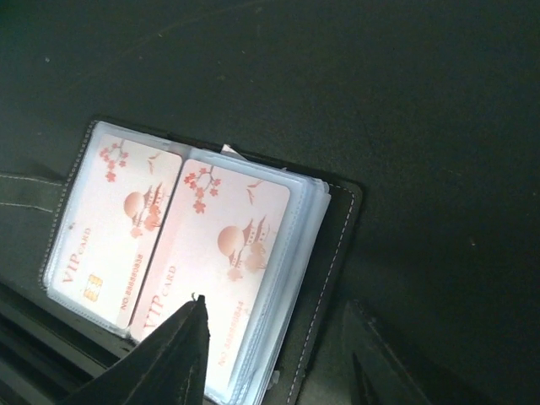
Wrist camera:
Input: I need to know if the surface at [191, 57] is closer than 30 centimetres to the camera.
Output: Yes
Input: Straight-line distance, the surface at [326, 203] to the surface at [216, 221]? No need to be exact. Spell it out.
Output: Five centimetres
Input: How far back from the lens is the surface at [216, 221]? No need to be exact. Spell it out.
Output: Fourteen centimetres
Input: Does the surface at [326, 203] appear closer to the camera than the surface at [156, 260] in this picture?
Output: Yes
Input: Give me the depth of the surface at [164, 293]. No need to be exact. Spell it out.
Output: Fifteen centimetres
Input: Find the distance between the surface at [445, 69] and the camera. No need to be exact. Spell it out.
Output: Thirteen centimetres
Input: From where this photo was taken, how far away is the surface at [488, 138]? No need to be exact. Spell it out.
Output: Twelve centimetres
